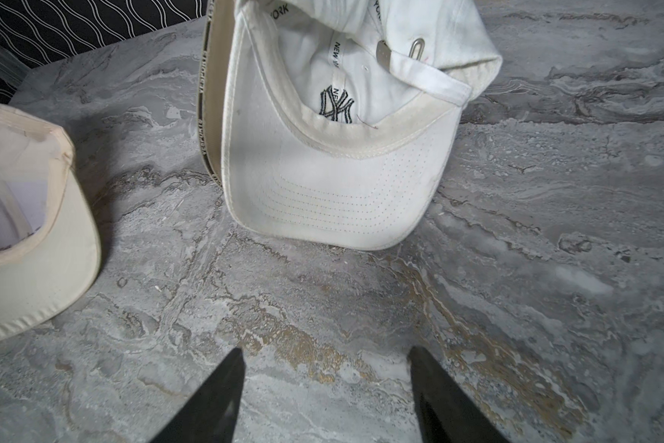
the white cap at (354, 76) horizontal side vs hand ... Right.
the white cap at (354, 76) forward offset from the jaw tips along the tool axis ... 20.7 centimetres.
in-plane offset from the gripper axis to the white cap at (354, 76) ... Right 2.1 centimetres, up 9.1 centimetres.
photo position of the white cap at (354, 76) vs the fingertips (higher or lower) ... Higher.
